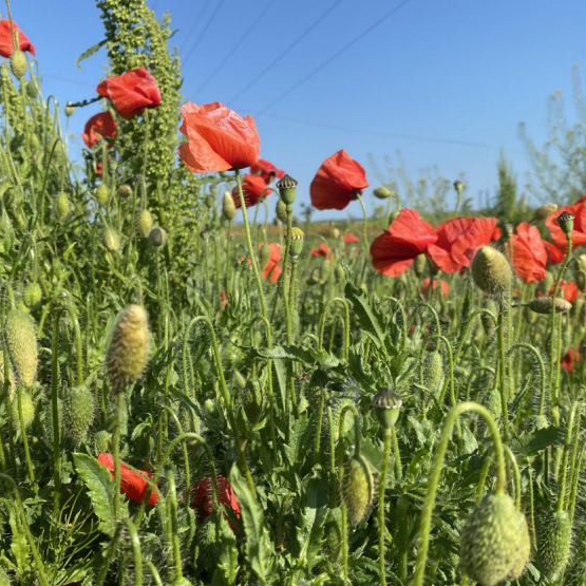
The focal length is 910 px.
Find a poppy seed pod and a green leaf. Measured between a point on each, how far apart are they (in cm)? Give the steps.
Poppy seed pod: at (491, 540), depth ≈ 21.4 cm
Green leaf: at (97, 489), depth ≈ 28.7 cm
Offset across the image ≈ 10.6 cm
Depth offset = 28.7 - 21.4 = 7.3 cm
Distance = sqrt(offset across the image^2 + depth offset^2) = sqrt(10.6^2 + 7.3^2) = 12.9 cm
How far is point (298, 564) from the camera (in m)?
0.283
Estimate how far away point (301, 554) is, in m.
0.283
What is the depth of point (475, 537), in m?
0.216
